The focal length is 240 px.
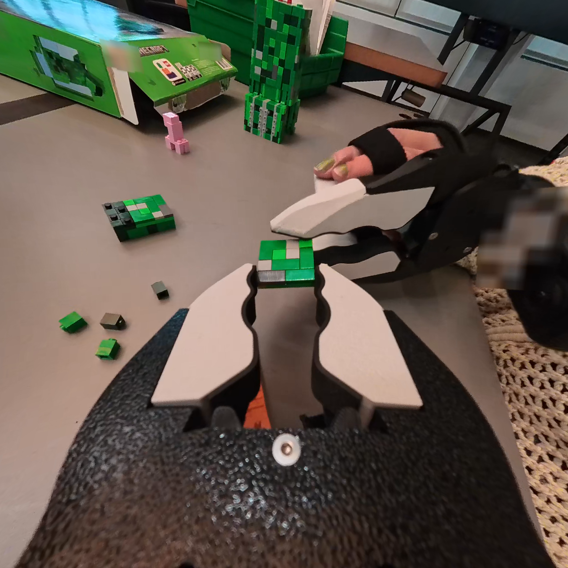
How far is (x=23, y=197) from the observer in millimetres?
216

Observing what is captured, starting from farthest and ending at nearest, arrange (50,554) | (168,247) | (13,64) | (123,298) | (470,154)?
1. (13,64)
2. (168,247)
3. (123,298)
4. (470,154)
5. (50,554)

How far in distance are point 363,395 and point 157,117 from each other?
46.1 cm

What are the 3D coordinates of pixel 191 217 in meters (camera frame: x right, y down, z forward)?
(-0.094, -0.067, 0.242)

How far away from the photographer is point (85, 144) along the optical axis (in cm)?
28.4

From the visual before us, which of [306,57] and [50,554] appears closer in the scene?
[50,554]

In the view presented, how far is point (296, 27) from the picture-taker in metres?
0.293

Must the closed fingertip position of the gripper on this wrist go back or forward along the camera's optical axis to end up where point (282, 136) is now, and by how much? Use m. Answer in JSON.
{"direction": "forward", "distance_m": 0.237}

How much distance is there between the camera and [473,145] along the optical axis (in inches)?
107.48

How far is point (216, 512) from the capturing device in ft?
0.135

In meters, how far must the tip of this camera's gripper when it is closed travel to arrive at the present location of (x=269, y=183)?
0.204

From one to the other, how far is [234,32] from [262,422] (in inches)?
26.74

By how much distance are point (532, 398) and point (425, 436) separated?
19.4cm

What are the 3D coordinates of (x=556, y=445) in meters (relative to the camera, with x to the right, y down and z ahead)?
(0.181, 0.108, 0.159)

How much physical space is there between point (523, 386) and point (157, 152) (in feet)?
1.435

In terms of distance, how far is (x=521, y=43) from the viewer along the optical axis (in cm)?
248.1

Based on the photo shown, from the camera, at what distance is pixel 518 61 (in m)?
2.682

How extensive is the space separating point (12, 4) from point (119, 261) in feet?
1.367

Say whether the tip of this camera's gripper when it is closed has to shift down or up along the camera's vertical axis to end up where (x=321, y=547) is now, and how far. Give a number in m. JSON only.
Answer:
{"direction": "down", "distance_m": 0.051}

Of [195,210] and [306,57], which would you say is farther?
[306,57]

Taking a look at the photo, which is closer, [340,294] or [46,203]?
[340,294]

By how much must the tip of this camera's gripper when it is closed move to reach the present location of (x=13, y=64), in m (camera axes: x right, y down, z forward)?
(-0.375, -0.295, 0.186)

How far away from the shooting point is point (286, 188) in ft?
1.014

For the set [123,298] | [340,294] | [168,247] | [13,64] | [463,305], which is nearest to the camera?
[340,294]

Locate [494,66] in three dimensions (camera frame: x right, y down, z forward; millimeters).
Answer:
(1748, -1806, 1979)

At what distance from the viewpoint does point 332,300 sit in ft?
0.325

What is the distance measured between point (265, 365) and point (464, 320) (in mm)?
194
